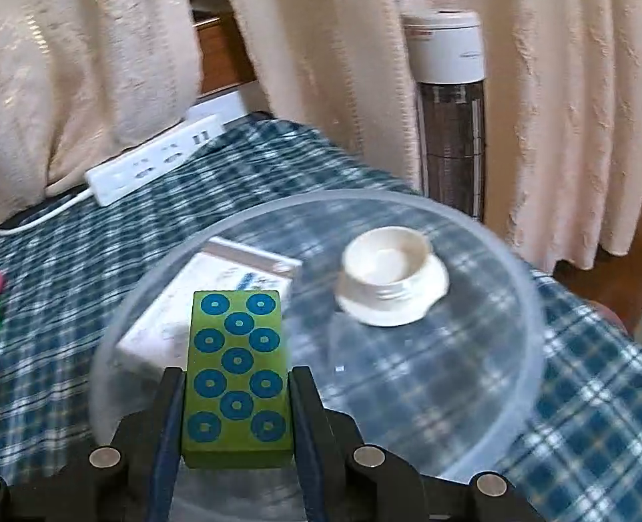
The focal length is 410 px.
- camera to the point at (217, 228) distance pls
- That's 271 millimetres.
- How far from the camera would you say the point at (361, 6) is?
- Somewhere near 435 millimetres.
- Estimate how far the point at (361, 6) lies from the point at (271, 332) in the physical scene.
- Estimated: 459 millimetres.
- From where the camera stands, is the point at (269, 239) or the point at (383, 121) closer?
- The point at (269, 239), it seems.
- Is the camera closer to the point at (414, 200) than to the point at (271, 332)? Yes or no?
- no
- How distant is the point at (414, 200) from the point at (269, 239)?
- That's roughly 101 millimetres.
